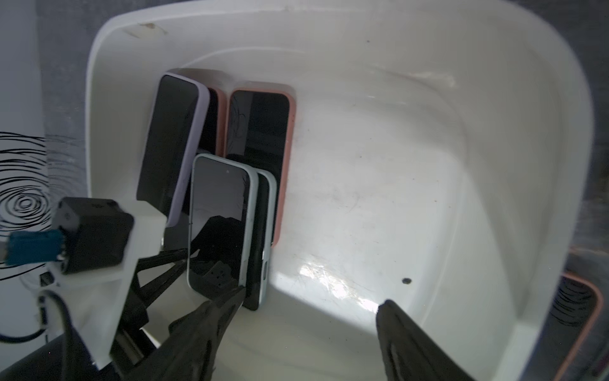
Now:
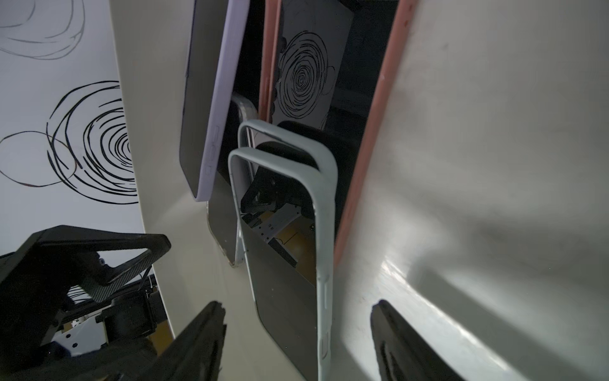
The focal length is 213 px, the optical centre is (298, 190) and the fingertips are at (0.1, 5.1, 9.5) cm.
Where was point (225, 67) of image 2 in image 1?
[195, 132]
